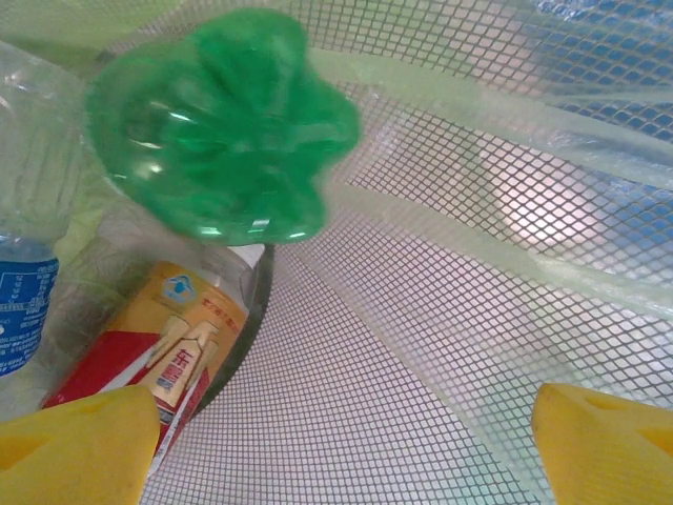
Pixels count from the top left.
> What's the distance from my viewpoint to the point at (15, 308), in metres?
About 0.158 m from the camera.
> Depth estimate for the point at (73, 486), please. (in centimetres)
About 6.7 cm from the camera.
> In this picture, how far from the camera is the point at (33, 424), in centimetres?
7.2 cm, roughly.
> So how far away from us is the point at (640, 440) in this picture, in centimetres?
Looks like 6.5 cm.
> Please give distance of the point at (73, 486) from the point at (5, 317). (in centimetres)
They're about 12.1 cm apart.
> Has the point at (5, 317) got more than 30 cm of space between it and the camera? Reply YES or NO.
NO
